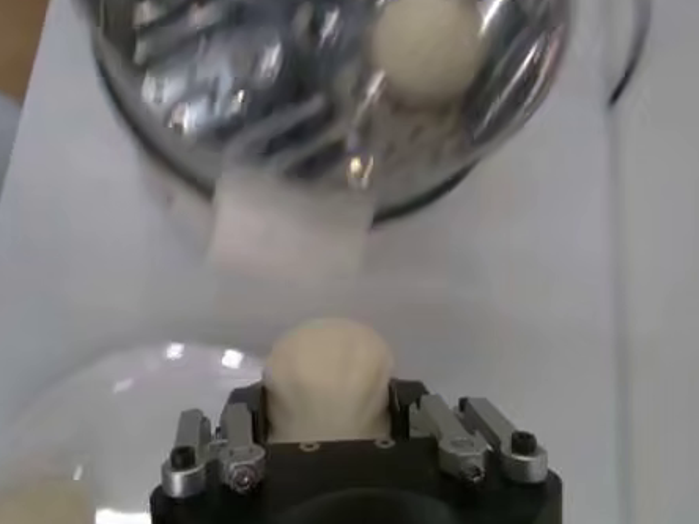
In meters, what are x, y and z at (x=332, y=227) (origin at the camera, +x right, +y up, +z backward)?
(-0.010, 0.019, -0.287)

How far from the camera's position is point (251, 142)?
33.4 centimetres

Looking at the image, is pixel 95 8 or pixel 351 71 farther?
pixel 351 71

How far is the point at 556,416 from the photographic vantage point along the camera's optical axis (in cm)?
51.9

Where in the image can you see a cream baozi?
[329,372]

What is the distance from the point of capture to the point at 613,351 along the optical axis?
0.555m

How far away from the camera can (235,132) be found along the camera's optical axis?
33.2 centimetres

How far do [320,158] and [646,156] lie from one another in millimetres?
442

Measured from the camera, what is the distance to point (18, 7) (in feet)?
3.964

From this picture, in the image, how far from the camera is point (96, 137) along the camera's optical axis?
0.458 metres

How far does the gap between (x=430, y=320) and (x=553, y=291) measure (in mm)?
141

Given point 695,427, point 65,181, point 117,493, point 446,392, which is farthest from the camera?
point 695,427

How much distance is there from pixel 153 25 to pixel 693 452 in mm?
628

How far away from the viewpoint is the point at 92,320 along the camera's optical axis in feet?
1.378

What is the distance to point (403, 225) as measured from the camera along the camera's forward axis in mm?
525

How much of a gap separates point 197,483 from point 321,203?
0.172 metres

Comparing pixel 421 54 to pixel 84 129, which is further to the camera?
pixel 84 129

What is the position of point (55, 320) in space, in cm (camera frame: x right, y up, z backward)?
(-24.6, -4.9, -41.2)
